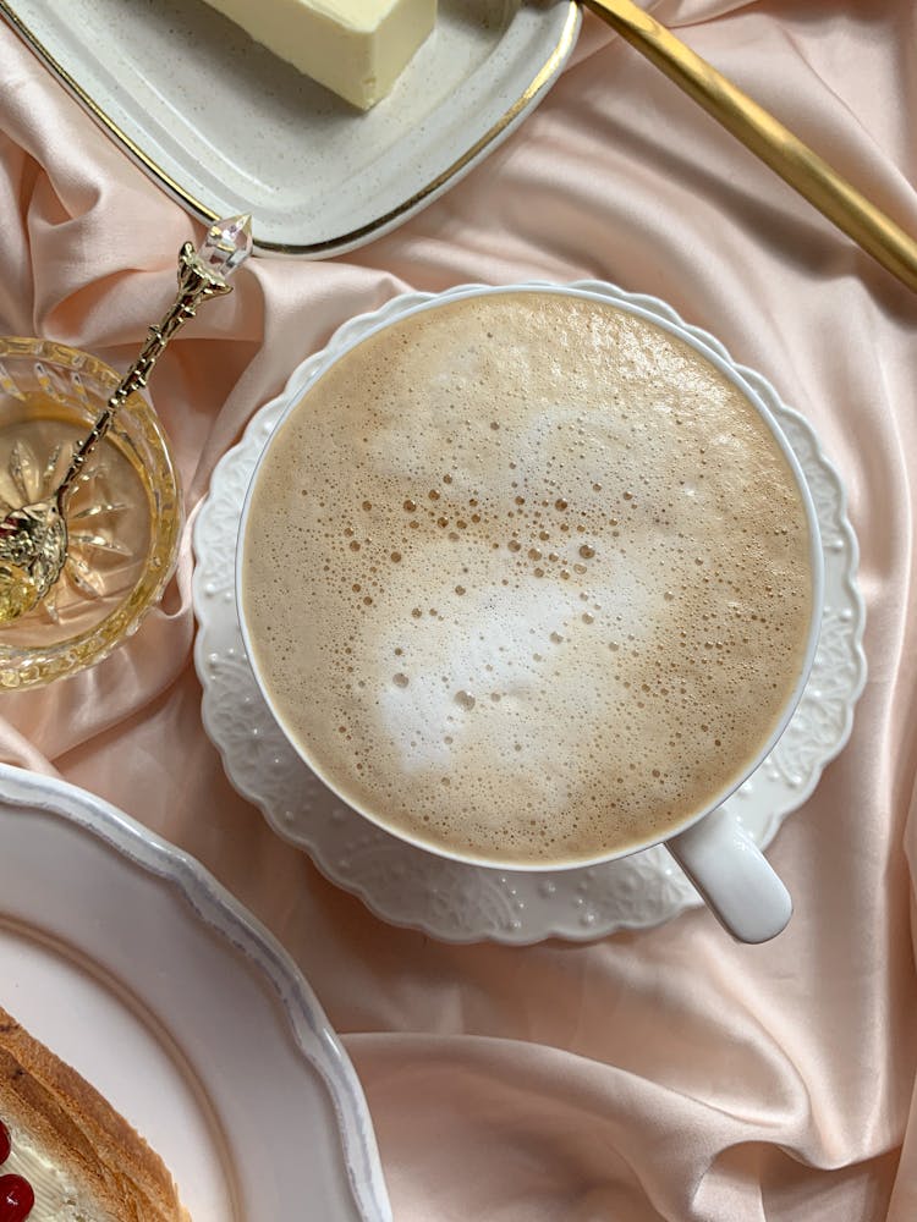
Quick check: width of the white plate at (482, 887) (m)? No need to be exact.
0.15 metres, roughly.
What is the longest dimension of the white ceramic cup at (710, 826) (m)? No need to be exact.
around 0.14 metres
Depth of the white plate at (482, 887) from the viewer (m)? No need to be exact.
Estimated at 0.43 metres.
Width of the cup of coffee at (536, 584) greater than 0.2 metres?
No
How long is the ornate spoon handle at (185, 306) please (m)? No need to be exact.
It comes to about 0.08 metres.
